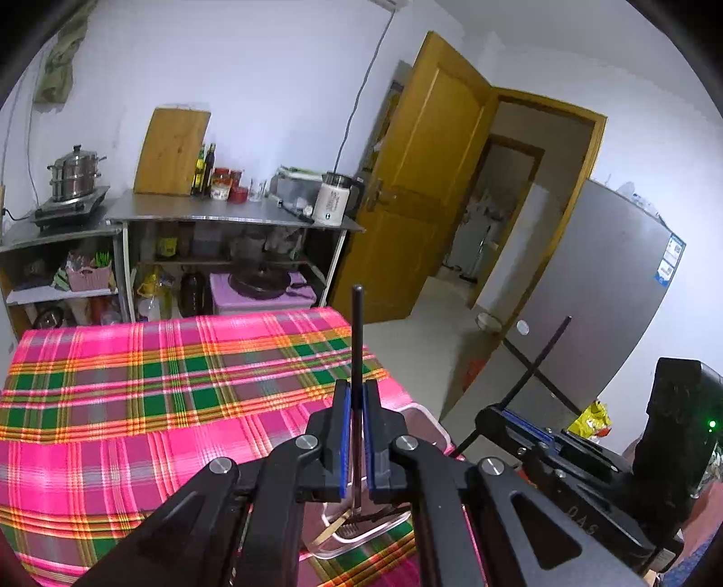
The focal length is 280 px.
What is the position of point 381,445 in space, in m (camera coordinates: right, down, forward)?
(0.007, 0.040, 0.079)

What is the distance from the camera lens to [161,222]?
3.401 ft

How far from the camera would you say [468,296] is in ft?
10.97

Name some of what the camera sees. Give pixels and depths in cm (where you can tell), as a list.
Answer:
- light wooden chopstick (335, 526): 18.0 cm
- bench (136, 398): 29.4 cm
- black chopstick (358, 343)

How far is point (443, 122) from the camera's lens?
4.194 ft

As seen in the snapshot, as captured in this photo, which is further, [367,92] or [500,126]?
[500,126]

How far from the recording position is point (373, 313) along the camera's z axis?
2.00 metres

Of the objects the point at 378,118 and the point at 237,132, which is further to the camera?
the point at 378,118

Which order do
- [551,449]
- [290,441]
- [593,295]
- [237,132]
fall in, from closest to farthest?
[290,441] < [551,449] < [593,295] < [237,132]

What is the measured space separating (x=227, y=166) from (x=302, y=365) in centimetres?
125.5

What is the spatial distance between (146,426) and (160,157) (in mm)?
1294

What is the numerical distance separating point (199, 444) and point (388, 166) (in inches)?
56.84

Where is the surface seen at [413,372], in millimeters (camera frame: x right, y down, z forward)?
(352, 363, 1742)

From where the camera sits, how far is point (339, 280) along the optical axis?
160.9 cm

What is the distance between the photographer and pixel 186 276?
1.32 meters

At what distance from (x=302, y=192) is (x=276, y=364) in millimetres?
1111

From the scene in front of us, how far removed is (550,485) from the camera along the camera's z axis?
89 mm

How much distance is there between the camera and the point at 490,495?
5.4 cm
